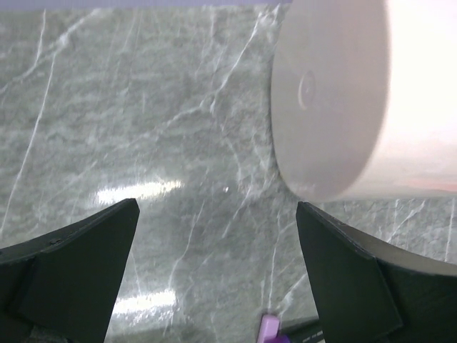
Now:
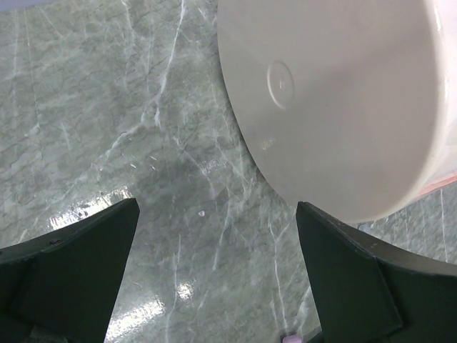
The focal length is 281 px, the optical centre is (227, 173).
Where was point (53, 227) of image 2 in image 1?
[115, 165]
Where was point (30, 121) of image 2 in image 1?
[123, 85]
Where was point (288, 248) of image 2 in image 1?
[289, 241]
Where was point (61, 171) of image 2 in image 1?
[133, 126]
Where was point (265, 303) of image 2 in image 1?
[257, 280]
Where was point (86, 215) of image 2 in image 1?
[140, 163]
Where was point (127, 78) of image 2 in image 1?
[198, 71]
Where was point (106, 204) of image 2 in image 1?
[157, 160]
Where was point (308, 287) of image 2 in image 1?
[298, 281]
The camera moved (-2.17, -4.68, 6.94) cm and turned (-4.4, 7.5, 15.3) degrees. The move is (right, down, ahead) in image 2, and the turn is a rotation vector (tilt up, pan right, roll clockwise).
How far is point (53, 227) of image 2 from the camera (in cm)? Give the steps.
In image 1: (115, 165)
Lens distortion: small
Without the rotation = (115, 165) rotated by (4.4, -7.5, -15.3) degrees = (69, 179)
Disparity in y = 179 - 227 = -48 px
Pixels from centre = 179 - 173 = 6 px
Depth = (focal length * move down - pixels from centre * move ahead) / disparity = (281 * (-4.68) - 6 * 6.94) / (-48) = (-1315.08 - 41.64) / (-48) = -1356.72 / (-48) = 28.3 cm
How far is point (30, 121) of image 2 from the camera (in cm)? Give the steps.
In image 1: (123, 85)
Lens distortion: small
Without the rotation = (123, 85) rotated by (4.4, -7.5, -15.3) degrees = (51, 93)
Disparity in y = 93 - 121 = -28 px
Pixels from centre = 93 - 173 = -80 px
Depth = (focal length * move down - pixels from centre * move ahead) / disparity = (281 * (-4.68) - (-80) * 6.94) / (-28) = (-1315.08 - (-555.2)) / (-28) = -759.88 / (-28) = 27.1 cm
